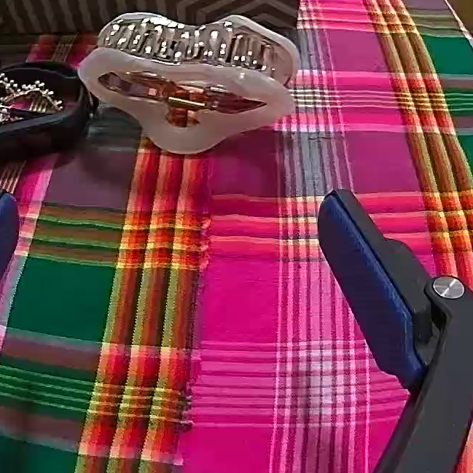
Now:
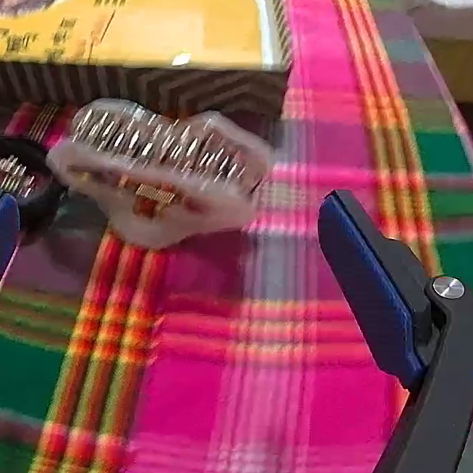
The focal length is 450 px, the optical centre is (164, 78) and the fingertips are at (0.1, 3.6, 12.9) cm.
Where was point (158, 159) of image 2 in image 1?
[190, 59]
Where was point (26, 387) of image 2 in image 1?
[77, 309]
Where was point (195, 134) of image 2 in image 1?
[223, 35]
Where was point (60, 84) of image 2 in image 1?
[78, 11]
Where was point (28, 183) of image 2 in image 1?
[57, 105]
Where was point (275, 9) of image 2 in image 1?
out of view
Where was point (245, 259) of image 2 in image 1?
[283, 156]
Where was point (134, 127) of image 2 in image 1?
[162, 35]
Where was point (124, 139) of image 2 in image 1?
[154, 46]
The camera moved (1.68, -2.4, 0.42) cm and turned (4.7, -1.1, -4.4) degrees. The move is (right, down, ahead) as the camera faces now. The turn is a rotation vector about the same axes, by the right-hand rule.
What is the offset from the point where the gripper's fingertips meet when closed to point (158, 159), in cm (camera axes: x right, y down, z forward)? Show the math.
In image 1: (190, 59)
Lens distortion: small
With the camera's turn undone = (190, 59) rotated by (-4.7, 1.1, 4.4) degrees = (199, 98)
Shift in y = 98 - 159 = -61 px
Pixels from centre = 98 - 78 = 20 px
Depth = (focal length * move down - pixels from centre * move ahead) / shift = (450 * (-2.4) - 20 * 0.42) / (-61) = (-1080 - 8.4) / (-61) = -1088.4 / (-61) = 17.8 cm
Right of the camera = (x - centre x) * depth / focal length = (158 - 164) * 17.8 / 450 = -0.2 cm
Down from the camera = (y - centre y) * depth / focal length = (159 - 78) * 17.8 / 450 = 3.2 cm
Offset = (right, down, depth) - fingertips = (-0.2, 3.2, 17.8) - (0.1, 3.6, 12.9) = (-0.3, -0.4, 4.9) cm
Between the fingers? no
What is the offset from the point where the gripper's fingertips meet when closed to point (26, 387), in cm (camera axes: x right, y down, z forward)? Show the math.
In image 1: (77, 309)
Lens distortion: too large to triangulate
Depth ~ 13.5 cm
Right of the camera ~ -5.2 cm
Down from the camera ~ 11.8 cm
Offset = (right, down, depth) - fingertips = (-5.2, 11.8, 13.5) - (0.1, 3.6, 12.9) = (-5.3, 8.2, 0.6) cm
Between the fingers? no
